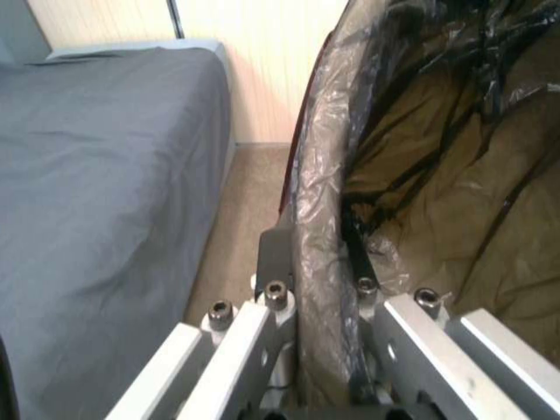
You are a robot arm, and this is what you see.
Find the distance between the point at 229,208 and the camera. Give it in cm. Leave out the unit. 82.2
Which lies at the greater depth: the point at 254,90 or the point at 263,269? point at 254,90
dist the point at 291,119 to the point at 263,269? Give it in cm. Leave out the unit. 84.1
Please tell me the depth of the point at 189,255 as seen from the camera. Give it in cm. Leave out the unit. 53.6
